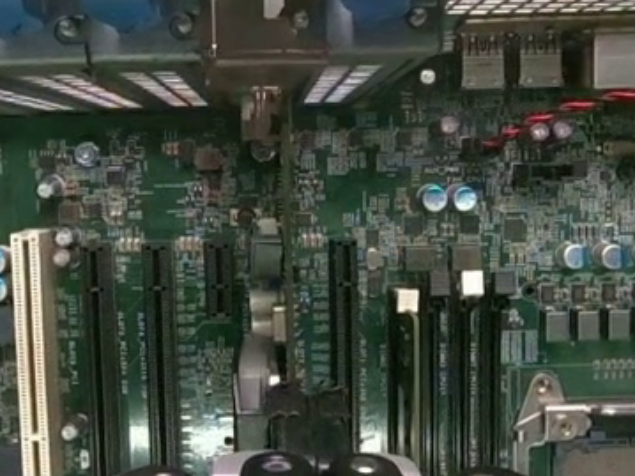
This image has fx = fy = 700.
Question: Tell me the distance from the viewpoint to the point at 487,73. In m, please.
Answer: 0.22 m.

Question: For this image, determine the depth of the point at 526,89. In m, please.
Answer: 0.23 m.

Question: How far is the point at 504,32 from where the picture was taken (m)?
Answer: 0.21 m.

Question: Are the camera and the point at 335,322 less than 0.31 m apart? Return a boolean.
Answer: True

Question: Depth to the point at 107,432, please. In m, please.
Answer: 0.23 m.

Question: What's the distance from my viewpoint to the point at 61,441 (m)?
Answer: 0.23 m.

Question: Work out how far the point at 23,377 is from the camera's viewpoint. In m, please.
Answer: 0.22 m.

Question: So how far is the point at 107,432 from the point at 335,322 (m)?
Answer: 0.09 m.

